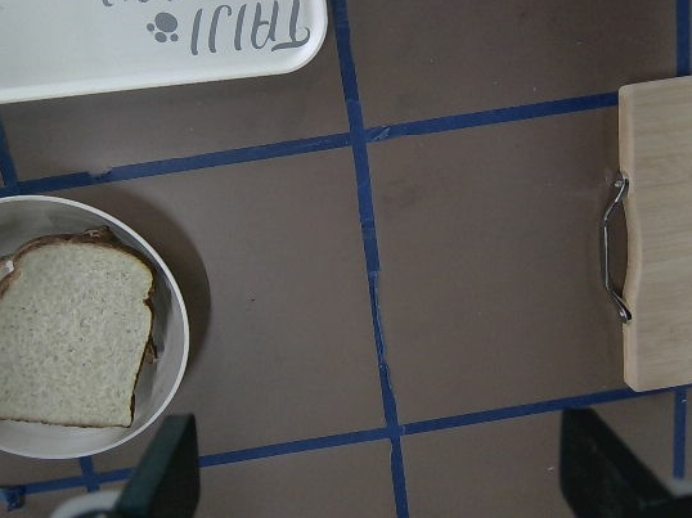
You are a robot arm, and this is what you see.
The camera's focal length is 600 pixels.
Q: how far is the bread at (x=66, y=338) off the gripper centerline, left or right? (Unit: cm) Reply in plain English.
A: In the left-right direction, the bread at (x=66, y=338) is displaced from the claw by 19.7 centimeters left.
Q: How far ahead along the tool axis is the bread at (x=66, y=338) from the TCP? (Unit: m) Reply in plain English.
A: The approach depth from the fingertips to the bread at (x=66, y=338) is about 0.251 meters.
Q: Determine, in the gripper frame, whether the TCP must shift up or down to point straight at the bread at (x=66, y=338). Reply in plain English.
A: In gripper coordinates, pointing straight at the bread at (x=66, y=338) requires the gripper to move down.
